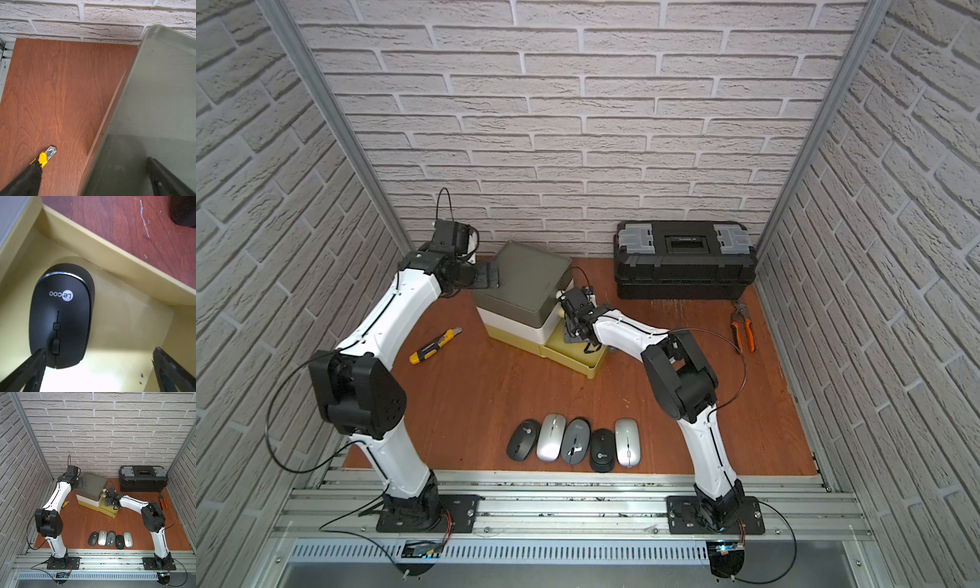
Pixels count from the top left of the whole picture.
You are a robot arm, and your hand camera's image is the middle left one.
1. Find: distance between gripper tips and the black mouse at (62, 314).
about 4.7 centimetres
